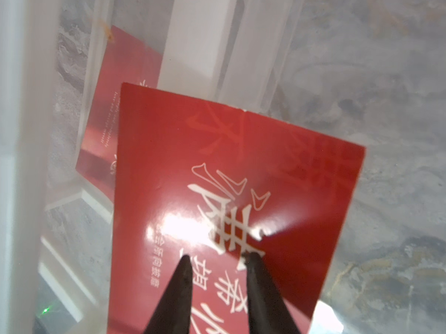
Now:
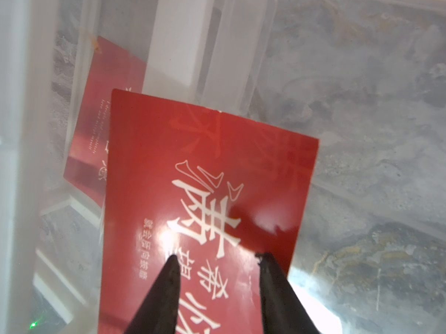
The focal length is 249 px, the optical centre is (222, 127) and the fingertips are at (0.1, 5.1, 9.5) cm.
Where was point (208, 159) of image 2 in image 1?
[229, 162]
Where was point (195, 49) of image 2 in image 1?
[218, 39]
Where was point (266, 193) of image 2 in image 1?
[297, 204]
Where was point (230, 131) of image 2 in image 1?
[255, 133]
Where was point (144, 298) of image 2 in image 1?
[156, 306]
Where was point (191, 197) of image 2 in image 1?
[209, 203]
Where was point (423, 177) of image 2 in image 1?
out of view
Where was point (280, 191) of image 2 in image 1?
[314, 203]
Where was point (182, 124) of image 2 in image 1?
[200, 123]
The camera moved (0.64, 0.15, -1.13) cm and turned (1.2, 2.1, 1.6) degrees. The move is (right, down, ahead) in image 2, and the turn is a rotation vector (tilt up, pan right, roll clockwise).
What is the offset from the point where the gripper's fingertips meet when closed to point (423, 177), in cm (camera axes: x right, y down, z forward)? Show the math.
In image 1: out of view, so can't triangulate
Depth ≈ 13.6 cm
Right of the camera ≈ 11.0 cm
Down from the camera ≈ 2.5 cm
From the fingertips = (right, down, depth) - fingertips = (11.0, 2.5, 13.6) - (0.1, 5.1, 9.5) = (10.9, -2.6, 4.1) cm
Between the fingers? no
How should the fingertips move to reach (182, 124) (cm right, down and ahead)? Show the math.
In image 1: (200, 123)
Lens distortion: small
Without the rotation = (200, 123) rotated by (-1.2, -2.1, -1.6) degrees = (191, 129)
Shift in x = 191 - 182 = 9 px, too small to triangulate
Depth ≈ 9.6 cm
Right of the camera = (x - centre x) · depth / focal length = (182 - 222) · 9.6 / 249 = -1.5 cm
Down from the camera = (y - centre y) · depth / focal length = (124 - 127) · 9.6 / 249 = -0.1 cm
From the fingertips = (right, down, depth) - fingertips = (-1.5, -0.1, 9.6) - (0.1, 5.1, 9.5) = (-1.6, -5.2, 0.1) cm
Between the fingers? no
